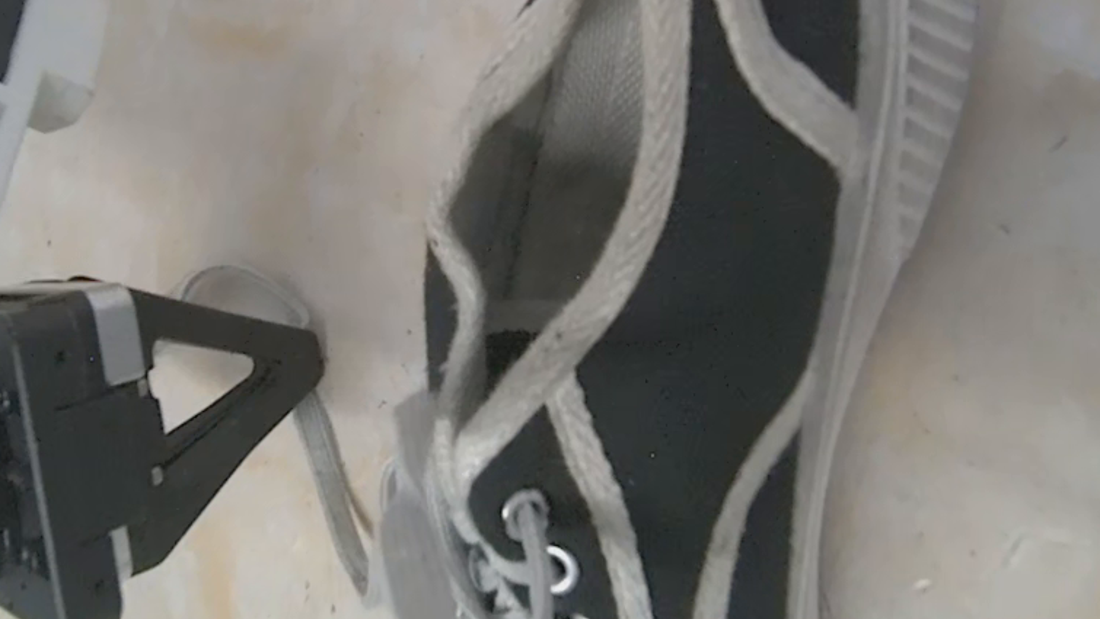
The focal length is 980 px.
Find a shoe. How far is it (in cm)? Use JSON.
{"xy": [711, 120], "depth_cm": 14.1}
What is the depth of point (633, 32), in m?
0.146
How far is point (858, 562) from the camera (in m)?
0.187
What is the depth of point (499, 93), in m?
0.165
